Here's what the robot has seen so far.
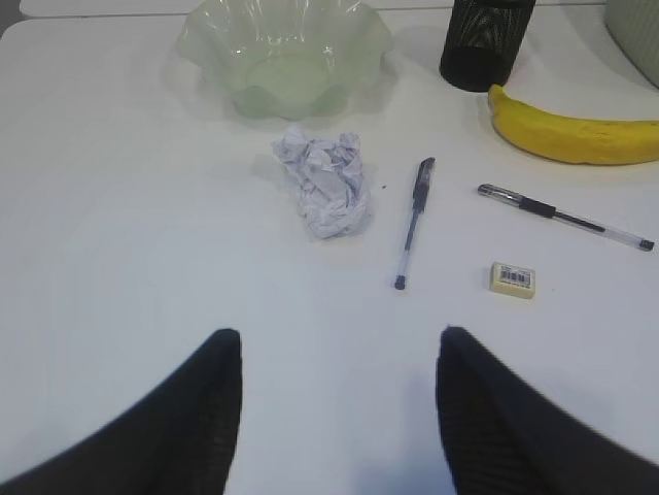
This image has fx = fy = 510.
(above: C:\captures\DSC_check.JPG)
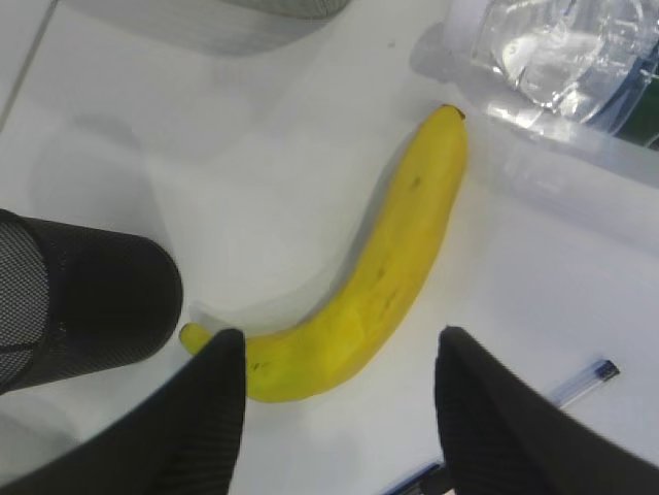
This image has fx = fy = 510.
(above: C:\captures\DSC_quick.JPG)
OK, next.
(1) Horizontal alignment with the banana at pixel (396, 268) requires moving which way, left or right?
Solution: Right.
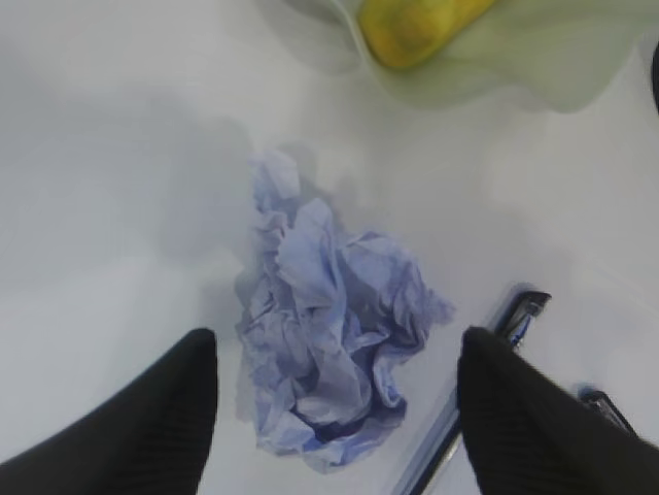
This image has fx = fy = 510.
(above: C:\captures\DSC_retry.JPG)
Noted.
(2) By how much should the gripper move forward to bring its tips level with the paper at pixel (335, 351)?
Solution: Around 0.029 m.
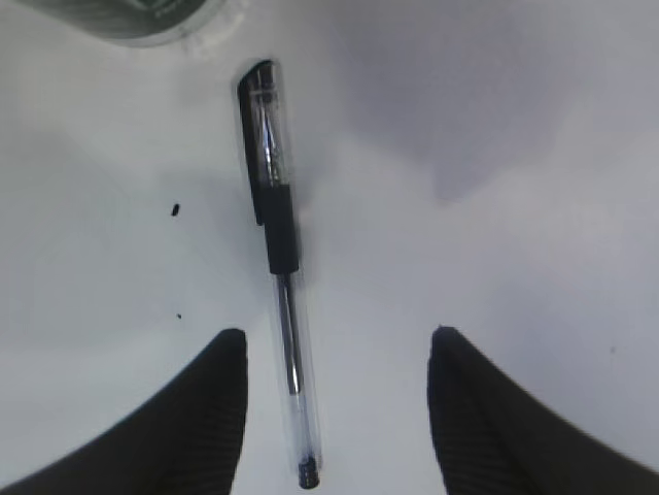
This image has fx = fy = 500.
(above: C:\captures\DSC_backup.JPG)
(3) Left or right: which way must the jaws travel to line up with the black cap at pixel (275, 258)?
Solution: Left.
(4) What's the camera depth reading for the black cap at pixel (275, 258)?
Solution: Around 0.170 m.
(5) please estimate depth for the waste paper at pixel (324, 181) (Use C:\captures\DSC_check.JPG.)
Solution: Around 0.420 m.
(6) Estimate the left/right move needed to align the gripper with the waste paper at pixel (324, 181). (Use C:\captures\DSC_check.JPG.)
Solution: 0.009 m to the left.
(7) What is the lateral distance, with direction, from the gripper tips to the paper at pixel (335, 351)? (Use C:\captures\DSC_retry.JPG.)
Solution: 0.001 m to the left.
